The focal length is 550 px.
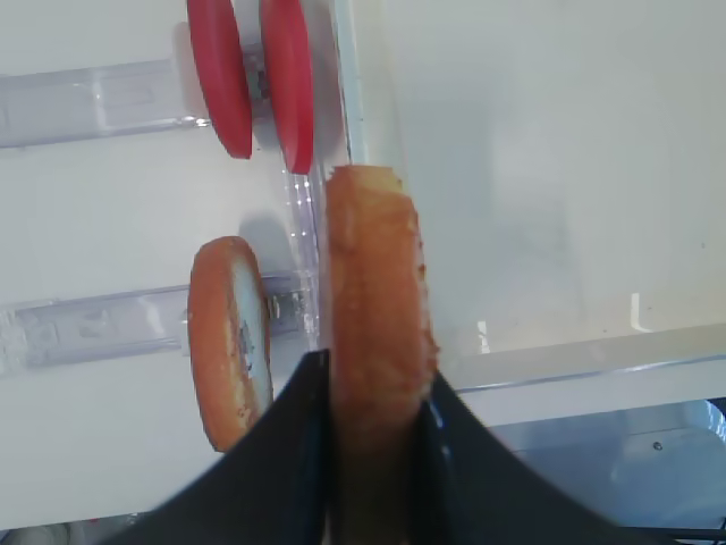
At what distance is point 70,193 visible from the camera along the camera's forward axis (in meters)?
0.29

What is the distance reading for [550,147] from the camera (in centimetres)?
29.5

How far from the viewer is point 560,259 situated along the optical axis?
307 mm

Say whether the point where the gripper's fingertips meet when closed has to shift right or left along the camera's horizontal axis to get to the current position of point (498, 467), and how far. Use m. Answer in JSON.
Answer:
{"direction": "right", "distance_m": 0.017}

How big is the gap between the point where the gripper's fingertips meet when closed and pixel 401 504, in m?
0.04

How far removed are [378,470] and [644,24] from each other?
28.6 centimetres

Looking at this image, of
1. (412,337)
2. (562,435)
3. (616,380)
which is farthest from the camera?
(562,435)

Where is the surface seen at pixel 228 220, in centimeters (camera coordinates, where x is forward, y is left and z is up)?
(29.3, 7.2, 1.4)

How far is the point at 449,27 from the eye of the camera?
0.927 feet

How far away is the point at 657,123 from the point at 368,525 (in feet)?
0.92

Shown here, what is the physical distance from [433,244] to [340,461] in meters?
0.22

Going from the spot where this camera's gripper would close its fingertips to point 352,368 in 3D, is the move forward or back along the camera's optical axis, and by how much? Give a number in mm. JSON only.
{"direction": "back", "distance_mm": 37}

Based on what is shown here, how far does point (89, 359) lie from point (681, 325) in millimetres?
328

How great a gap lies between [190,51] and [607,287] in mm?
255

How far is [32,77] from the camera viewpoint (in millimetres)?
277

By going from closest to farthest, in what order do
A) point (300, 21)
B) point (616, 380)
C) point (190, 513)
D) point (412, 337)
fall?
point (190, 513)
point (412, 337)
point (300, 21)
point (616, 380)

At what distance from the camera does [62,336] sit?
297 mm

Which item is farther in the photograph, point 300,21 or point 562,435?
point 562,435

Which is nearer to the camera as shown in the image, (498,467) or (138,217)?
(498,467)

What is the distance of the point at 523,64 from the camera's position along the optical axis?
28.7 cm

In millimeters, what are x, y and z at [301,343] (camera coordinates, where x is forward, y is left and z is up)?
(307, 35, -53)

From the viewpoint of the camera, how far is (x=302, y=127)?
0.687 ft

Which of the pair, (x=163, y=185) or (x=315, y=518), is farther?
(x=163, y=185)

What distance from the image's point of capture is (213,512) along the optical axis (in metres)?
0.06

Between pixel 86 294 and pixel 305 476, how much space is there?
260 millimetres

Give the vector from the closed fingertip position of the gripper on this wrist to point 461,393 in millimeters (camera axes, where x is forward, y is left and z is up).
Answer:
(185, -52, -52)

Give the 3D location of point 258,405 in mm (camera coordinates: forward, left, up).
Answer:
(222, 42, -63)
